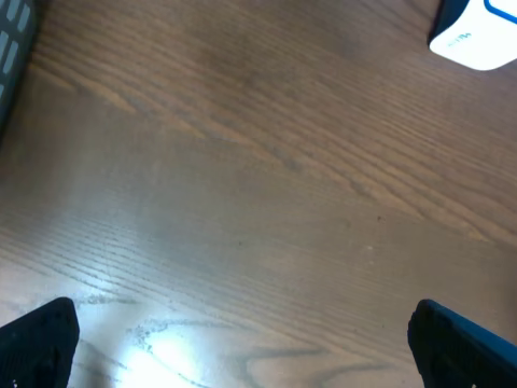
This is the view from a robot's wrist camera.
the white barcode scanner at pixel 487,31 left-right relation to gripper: right
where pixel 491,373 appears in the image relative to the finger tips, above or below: below
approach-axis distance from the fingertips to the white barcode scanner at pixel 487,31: 32 centimeters
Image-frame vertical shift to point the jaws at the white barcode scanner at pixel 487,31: up
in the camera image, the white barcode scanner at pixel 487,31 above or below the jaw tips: above
